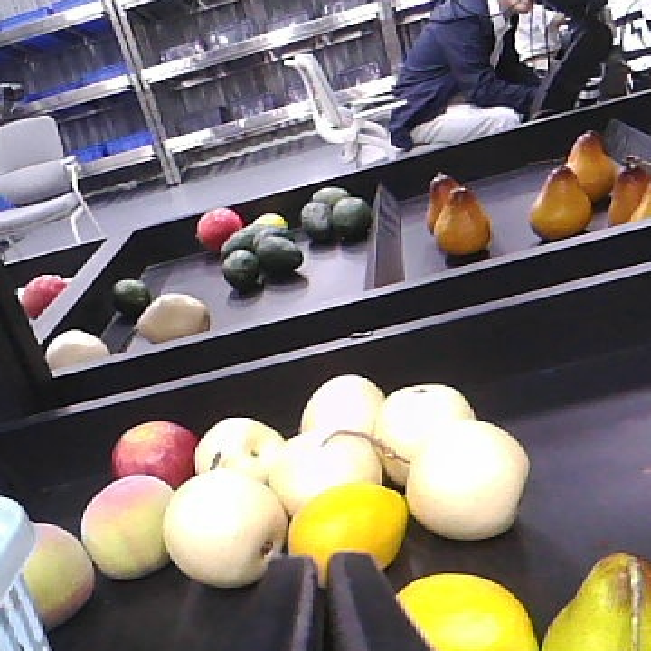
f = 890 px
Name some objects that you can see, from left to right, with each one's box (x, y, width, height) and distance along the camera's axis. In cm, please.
red apple: [20, 275, 49, 43], 140.0 cm
peach: [22, 523, 74, 106], 63.4 cm
peach: [80, 474, 94, 106], 66.0 cm
red apple: [112, 420, 87, 68], 74.4 cm
red apple: [197, 208, 47, 45], 152.1 cm
yellow lemon: [288, 481, 121, 103], 58.4 cm
orange pear: [434, 186, 58, 71], 115.2 cm
orange pear: [528, 165, 65, 76], 112.2 cm
orange pear: [566, 130, 52, 73], 121.3 cm
orange pear: [608, 156, 43, 70], 102.2 cm

